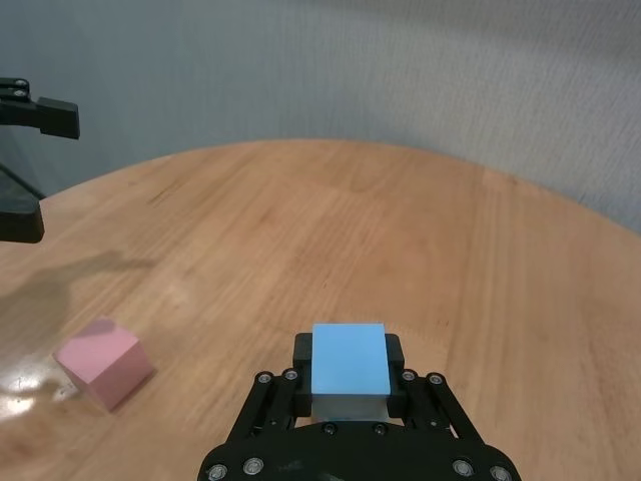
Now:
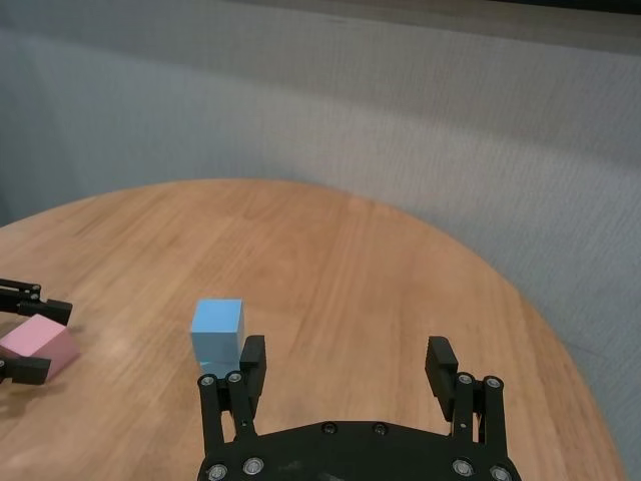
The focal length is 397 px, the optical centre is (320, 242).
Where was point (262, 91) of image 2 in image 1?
[378, 27]
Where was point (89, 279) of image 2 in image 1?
[166, 262]
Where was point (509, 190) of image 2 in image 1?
out of view
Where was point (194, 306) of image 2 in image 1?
[299, 311]
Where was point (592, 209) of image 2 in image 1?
out of view
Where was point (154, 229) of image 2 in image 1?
[242, 200]
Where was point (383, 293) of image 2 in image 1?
[556, 312]
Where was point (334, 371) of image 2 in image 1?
[509, 436]
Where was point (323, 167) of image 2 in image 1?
[448, 130]
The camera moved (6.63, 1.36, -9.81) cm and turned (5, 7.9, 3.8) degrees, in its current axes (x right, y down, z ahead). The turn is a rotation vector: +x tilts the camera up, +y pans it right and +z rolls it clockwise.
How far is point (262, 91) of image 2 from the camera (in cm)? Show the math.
In image 1: (378, 27)
Lens distortion: small
Without the rotation = (378, 27) rotated by (-5, -7.9, -3.8) degrees = (309, 70)
Parallax in x = 309 - 262 = 47 px
Pixels from centre = 309 - 320 = -11 px
Depth = (focal length * move right - pixels from centre * move ahead) / parallax = (397 * 6.63 - (-11) * (-9.81)) / 47 = (2632.11 - 107.91) / 47 = 2524.2 / 47 = 53.7 cm
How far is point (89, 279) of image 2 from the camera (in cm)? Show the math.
In image 1: (166, 262)
Lens distortion: small
Without the rotation = (166, 262) rotated by (-5, -7.9, -3.8) degrees = (100, 312)
Parallax in y = 312 - 279 = 33 px
Pixels from centre = 312 - 242 = 70 px
Depth = (focal length * move down - pixels from centre * move ahead) / parallax = (397 * 1.36 - 70 * (-9.81)) / 33 = (539.92 - (-686.7)) / 33 = 1226.62 / 33 = 37.2 cm
